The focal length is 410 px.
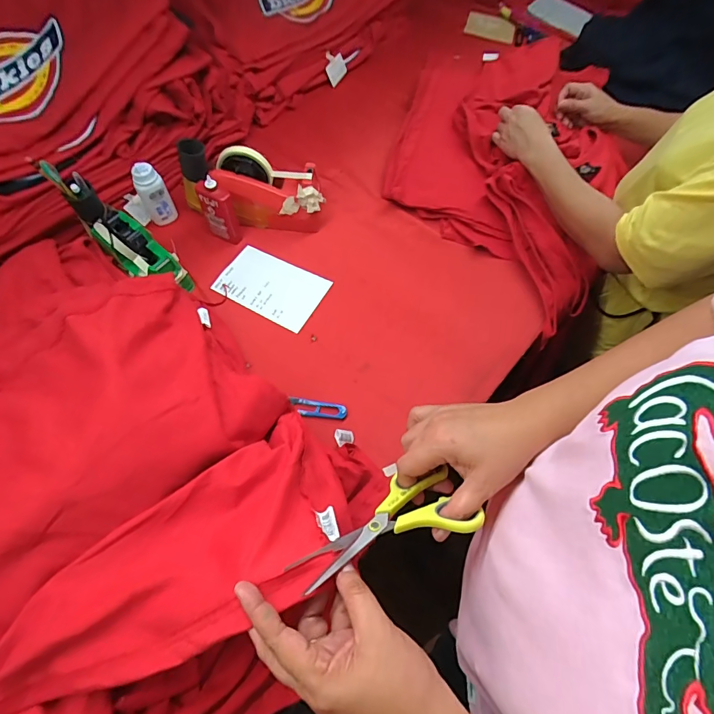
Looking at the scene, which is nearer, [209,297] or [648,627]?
[648,627]

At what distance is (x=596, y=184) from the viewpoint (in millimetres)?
725

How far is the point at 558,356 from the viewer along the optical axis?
34.21 inches

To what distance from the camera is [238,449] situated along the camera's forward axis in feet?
1.551

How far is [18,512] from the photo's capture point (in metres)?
0.388

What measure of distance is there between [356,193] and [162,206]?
339mm

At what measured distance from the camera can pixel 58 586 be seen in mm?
396

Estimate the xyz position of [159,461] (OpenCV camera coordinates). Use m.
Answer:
(-0.210, 0.111, 0.434)

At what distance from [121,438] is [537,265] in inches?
26.61

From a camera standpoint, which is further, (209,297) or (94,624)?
(209,297)

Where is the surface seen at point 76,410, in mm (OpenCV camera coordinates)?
(-294, 56, 429)

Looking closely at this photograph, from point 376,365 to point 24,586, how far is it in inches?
18.44

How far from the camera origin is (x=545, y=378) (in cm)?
88.6

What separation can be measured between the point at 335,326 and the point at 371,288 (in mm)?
91

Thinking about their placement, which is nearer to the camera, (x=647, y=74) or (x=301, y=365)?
(x=301, y=365)

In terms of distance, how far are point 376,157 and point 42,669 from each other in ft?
2.946

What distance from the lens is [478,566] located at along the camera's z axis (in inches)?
15.25

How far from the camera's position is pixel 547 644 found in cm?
25.0

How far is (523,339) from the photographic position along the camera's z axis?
2.169 ft

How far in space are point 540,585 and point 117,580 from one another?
1.246ft

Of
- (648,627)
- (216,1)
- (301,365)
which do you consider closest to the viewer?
(648,627)

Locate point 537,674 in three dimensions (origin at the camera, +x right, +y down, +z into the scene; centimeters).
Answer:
(11.2, 19.6, 25.3)

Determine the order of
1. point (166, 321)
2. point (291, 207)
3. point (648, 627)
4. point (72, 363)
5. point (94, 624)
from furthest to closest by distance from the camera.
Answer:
1. point (291, 207)
2. point (166, 321)
3. point (72, 363)
4. point (94, 624)
5. point (648, 627)
